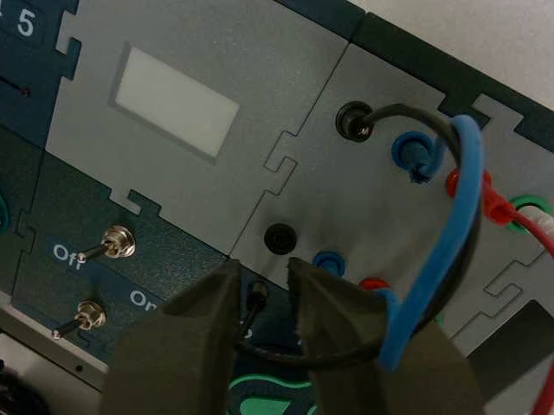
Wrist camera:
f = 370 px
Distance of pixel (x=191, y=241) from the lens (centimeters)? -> 16.6 centimeters
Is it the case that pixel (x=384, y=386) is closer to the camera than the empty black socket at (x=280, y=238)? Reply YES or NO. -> YES
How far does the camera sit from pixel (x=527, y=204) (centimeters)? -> 13.7 centimeters
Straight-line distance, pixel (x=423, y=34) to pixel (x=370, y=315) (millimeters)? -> 94 millimeters
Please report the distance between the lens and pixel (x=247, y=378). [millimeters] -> 162 millimeters
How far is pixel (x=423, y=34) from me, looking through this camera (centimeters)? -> 12.5 centimeters
